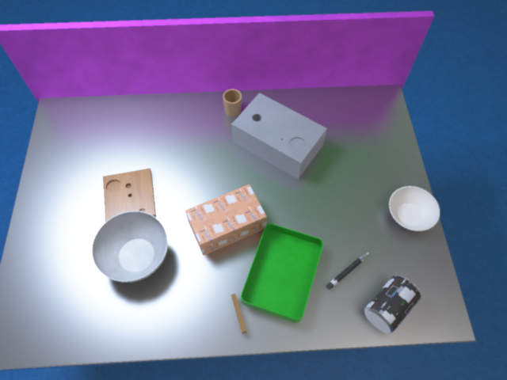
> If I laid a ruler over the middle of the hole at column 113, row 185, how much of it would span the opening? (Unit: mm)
Approximately 38 millimeters
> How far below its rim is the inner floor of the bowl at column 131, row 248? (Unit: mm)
Approximately 67 millimeters
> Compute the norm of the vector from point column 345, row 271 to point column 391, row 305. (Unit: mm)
Approximately 135 millimeters
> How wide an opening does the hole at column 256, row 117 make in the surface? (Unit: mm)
Approximately 25 millimeters
